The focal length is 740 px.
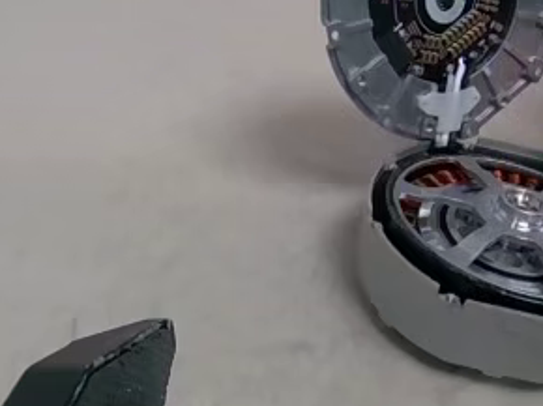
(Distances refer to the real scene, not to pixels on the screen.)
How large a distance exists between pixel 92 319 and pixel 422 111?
0.117 meters

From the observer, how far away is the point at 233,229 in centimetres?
24.3

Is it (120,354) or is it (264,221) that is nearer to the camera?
(120,354)

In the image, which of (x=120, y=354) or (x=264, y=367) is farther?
(x=264, y=367)

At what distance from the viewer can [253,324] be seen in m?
0.210

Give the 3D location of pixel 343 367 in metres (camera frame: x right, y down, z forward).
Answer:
(0.020, 0.046, 0.201)

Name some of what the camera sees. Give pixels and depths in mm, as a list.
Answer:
- spoked rotor [513,221]: 205 mm

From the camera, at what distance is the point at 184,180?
0.854 ft

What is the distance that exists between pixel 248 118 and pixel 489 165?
0.331 ft

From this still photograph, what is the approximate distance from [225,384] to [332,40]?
0.105 meters

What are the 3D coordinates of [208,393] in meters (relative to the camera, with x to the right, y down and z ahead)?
(-0.016, 0.049, 0.189)

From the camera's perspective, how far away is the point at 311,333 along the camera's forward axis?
210 millimetres

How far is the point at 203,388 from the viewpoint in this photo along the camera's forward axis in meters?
0.190

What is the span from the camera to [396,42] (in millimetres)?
228

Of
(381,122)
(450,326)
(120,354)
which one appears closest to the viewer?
(120,354)

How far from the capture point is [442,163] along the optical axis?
229mm

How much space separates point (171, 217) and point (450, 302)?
3.93 inches

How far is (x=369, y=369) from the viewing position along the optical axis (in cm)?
20.2
